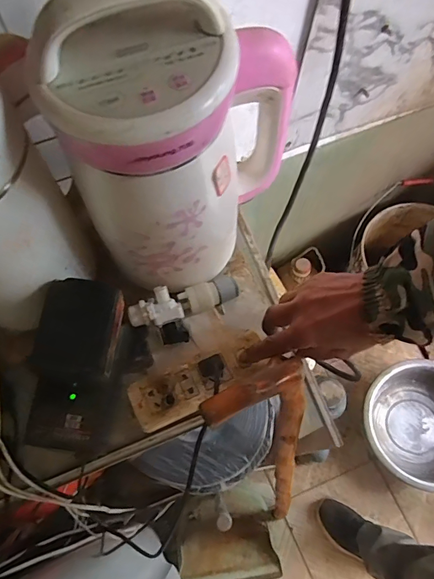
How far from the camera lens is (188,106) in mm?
295

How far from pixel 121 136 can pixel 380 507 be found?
1.244 metres

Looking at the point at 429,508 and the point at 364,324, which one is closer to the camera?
the point at 364,324

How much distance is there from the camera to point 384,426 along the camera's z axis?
4.017 ft

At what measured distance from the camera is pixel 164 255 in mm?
444

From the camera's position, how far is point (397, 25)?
2.211 feet

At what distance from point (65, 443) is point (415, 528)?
1.129 meters

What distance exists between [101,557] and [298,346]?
47.8 cm

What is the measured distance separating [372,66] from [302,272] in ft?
1.793

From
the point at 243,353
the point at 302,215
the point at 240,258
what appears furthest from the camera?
the point at 302,215

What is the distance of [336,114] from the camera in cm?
78.9

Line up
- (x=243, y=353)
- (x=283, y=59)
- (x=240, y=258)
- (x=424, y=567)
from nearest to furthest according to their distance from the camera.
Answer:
(x=283, y=59), (x=243, y=353), (x=240, y=258), (x=424, y=567)

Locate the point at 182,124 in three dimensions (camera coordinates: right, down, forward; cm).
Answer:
(-2.4, -11.1, 29.4)

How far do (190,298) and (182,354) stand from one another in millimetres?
72

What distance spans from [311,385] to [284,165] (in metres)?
0.528

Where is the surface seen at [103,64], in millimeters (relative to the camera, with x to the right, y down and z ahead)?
(-83, -161, 313)

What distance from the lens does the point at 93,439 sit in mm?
417

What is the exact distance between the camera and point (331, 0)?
57.4cm

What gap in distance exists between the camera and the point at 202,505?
1050 mm

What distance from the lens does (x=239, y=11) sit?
539 millimetres

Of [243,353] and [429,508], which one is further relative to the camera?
[429,508]

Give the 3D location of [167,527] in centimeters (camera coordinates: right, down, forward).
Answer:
(-13.4, 63.7, 102.5)

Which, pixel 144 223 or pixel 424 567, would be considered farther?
pixel 424 567
